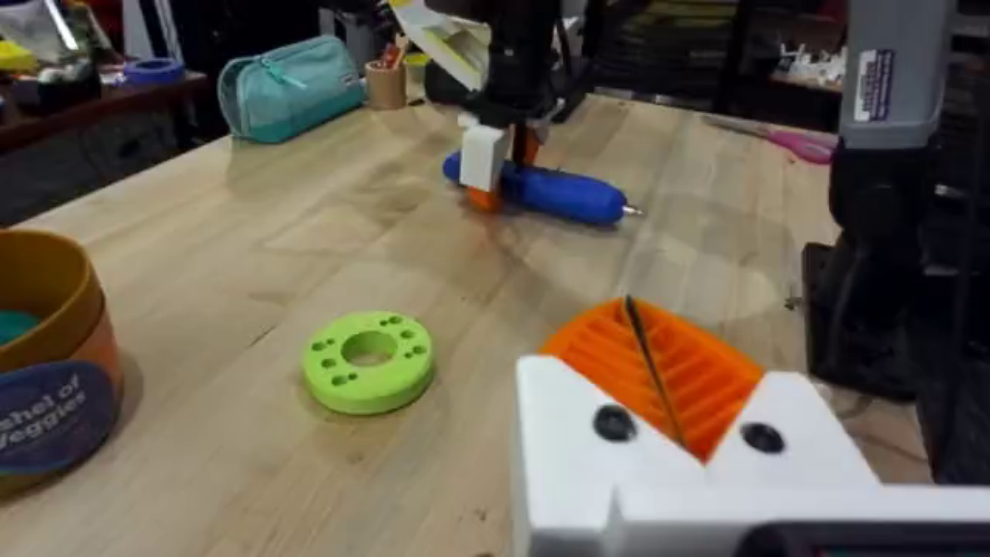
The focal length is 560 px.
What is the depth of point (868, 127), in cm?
38.9
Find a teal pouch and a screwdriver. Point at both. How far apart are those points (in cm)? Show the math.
Teal pouch: at (290, 87), depth ≈ 72.9 cm
Screwdriver: at (568, 195), depth ≈ 57.4 cm
Offset in the image plane ≈ 37.7 cm
Depth offset = 72.9 - 57.4 = 15.5 cm
Total distance = sqrt(offset in the image plane^2 + depth offset^2) = sqrt(37.7^2 + 15.5^2) = 40.8 cm
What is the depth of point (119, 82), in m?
1.202
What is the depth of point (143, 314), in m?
0.442
